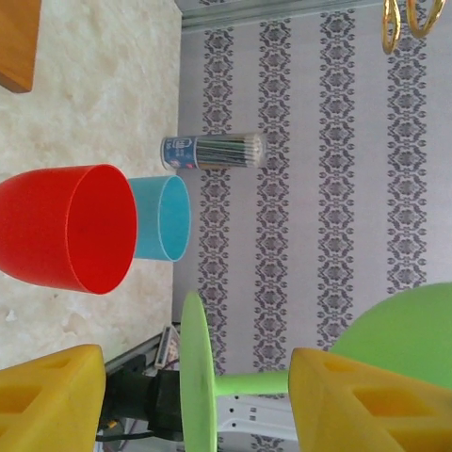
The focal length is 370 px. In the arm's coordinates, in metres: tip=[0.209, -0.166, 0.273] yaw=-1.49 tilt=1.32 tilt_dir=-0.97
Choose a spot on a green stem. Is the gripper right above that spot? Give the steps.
Green stem: at (255, 386)
Spot straight below the gripper: left of the image
Gap right in the image ≈ 0.067 m
Gap up in the image ≈ -0.027 m
Image right, in the arm's axes = (cos(yaw), sin(yaw)) = (cos(-1.49), sin(-1.49)) = (0.081, -0.997)
Image up, in the arm's axes = (-sin(yaw), cos(yaw)) = (0.997, 0.081)
Move = gap right · image right + gap up · image up = 0.067 · (0.081, -0.997) + (-0.027) · (0.997, 0.081) = (-0.021, -0.069) m
Goal = tip + move = (0.209, -0.166) + (-0.021, -0.069) = (0.188, -0.235) m
Length of the move = √((-0.021)² + (-0.069)²) = 0.072 m
Lined up (within 0.02 m)? 0.072 ≥ 0.02, so no
